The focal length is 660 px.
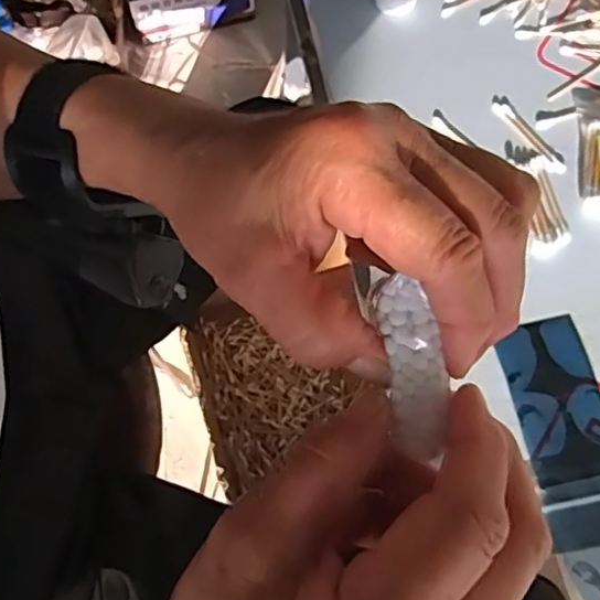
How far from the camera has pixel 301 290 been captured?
0.194 metres

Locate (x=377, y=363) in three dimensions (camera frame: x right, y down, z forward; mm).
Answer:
(23, 18, 201)

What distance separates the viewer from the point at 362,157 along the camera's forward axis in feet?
0.562

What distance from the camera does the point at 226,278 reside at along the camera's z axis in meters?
0.199

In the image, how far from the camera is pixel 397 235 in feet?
0.571

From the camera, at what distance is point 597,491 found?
0.426 metres

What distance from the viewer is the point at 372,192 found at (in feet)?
0.566

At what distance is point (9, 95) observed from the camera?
25.0 cm

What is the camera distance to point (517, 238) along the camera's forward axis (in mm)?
185

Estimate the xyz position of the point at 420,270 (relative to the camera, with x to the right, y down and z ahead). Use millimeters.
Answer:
(32, -9, 178)

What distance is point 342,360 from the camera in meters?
0.197

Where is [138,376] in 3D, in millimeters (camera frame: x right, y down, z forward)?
(-119, 54, 485)
